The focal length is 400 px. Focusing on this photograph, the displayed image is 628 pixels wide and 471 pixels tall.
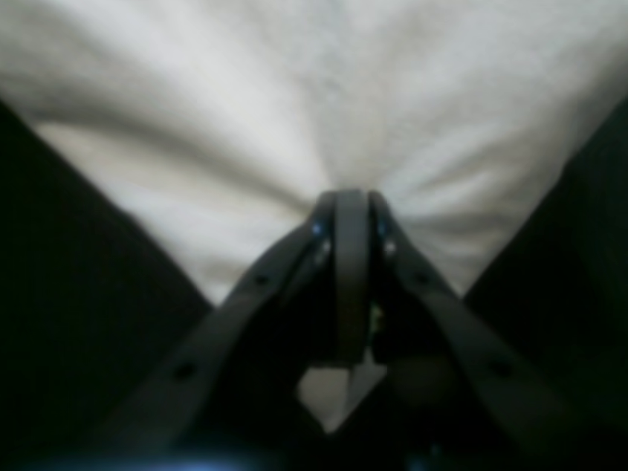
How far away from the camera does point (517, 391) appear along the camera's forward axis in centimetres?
5.6

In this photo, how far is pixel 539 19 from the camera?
12.7 centimetres

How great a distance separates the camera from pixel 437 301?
0.074 metres

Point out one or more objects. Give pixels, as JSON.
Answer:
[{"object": "T-shirt", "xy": [340, 76]}]

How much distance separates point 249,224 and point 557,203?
4.44 inches

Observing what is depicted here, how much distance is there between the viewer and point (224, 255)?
0.399 ft

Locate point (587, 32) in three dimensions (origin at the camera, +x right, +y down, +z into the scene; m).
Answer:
(0.092, -0.069, 0.128)

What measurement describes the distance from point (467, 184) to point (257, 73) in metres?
0.073

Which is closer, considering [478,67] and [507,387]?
[507,387]

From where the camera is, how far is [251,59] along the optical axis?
12.2 centimetres

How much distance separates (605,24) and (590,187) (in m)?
0.056

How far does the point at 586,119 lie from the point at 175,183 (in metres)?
0.144

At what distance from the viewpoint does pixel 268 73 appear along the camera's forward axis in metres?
0.122

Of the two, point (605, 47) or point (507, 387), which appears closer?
point (507, 387)

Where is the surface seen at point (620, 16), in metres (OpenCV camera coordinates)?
(0.105, -0.075, 0.129)

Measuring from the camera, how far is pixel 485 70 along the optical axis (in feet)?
0.419

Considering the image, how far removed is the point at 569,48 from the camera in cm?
12.9

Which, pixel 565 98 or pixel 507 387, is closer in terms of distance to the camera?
pixel 507 387
